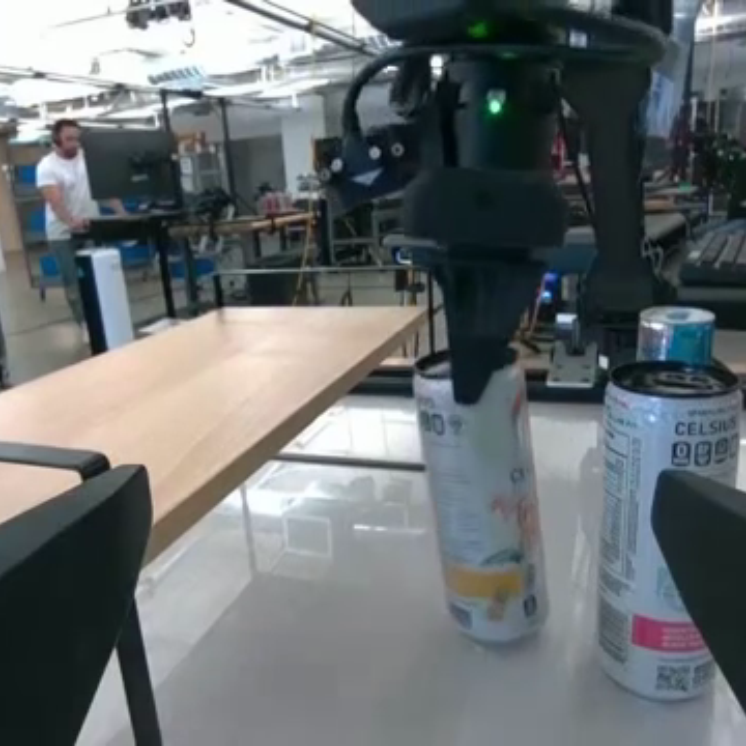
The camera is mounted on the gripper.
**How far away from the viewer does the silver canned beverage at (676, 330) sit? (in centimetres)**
31.8 centimetres

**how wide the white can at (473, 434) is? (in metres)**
0.053 metres

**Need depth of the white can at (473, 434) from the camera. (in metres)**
0.335 metres

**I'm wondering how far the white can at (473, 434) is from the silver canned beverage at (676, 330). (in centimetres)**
10.8 centimetres

